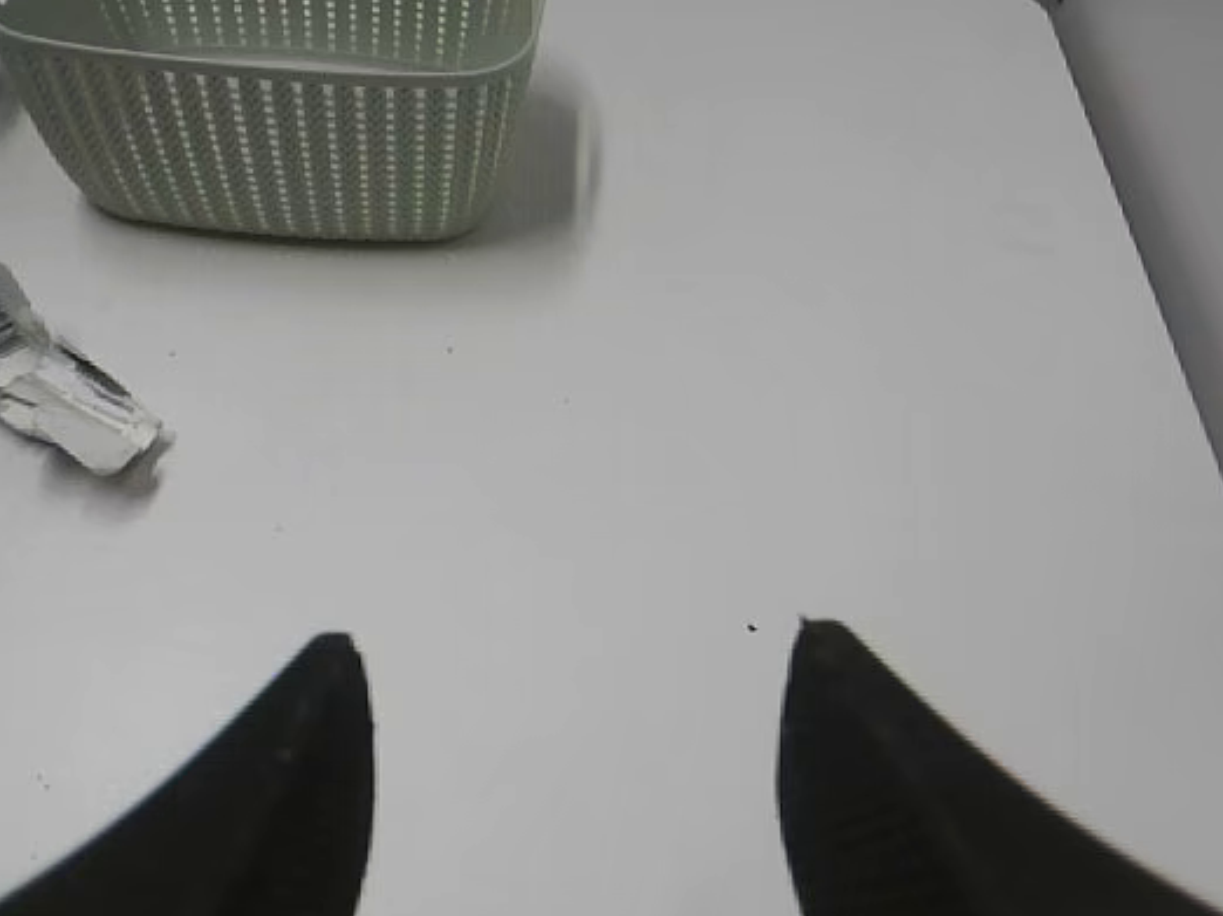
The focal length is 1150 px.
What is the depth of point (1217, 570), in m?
0.425
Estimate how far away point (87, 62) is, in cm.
40.5
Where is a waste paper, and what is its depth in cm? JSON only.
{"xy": [66, 394], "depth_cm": 40.7}
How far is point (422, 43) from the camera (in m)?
0.548
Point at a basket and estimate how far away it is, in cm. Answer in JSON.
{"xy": [265, 99], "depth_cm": 41.4}
